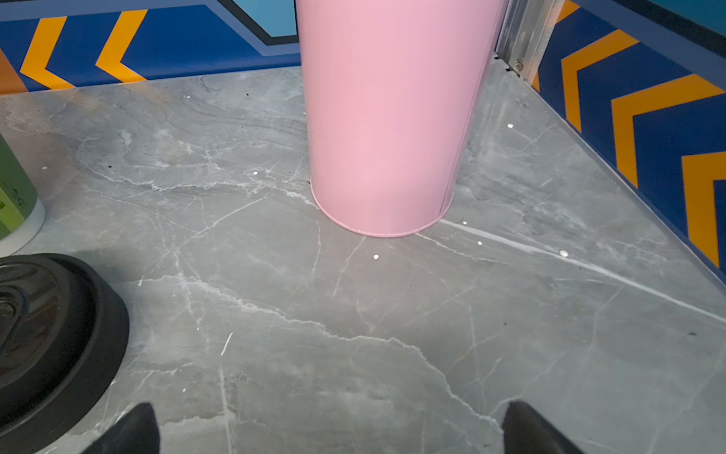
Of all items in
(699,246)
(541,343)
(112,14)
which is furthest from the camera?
(112,14)

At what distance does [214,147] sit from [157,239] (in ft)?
0.318

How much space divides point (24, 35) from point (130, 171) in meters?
0.241

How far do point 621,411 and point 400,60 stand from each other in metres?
0.180

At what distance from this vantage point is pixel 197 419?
15.8cm

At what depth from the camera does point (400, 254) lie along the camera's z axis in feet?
0.738

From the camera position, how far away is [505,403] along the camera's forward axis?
0.173 m

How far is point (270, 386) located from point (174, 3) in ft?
1.248

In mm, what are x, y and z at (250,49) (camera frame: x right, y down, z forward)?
(-135, -196, 401)

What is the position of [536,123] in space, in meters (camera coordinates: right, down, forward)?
(0.151, -0.085, 0.323)

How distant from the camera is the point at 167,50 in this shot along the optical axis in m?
0.380

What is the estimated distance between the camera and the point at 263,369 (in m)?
0.174

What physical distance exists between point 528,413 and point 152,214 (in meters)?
0.245

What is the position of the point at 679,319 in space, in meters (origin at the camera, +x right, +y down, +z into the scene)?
(0.169, 0.046, 0.206)

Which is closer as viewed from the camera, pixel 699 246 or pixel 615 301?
pixel 615 301

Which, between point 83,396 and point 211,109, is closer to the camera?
point 83,396

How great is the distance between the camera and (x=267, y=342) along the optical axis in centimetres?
18.3

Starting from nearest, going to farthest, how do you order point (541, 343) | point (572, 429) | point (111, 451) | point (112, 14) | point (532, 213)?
1. point (111, 451)
2. point (572, 429)
3. point (541, 343)
4. point (532, 213)
5. point (112, 14)

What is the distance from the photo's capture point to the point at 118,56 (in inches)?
14.67

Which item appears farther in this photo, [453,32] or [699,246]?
[699,246]

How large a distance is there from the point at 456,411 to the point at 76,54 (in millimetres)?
488

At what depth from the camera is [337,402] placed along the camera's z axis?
6.60 inches

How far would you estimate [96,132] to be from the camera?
29.5cm
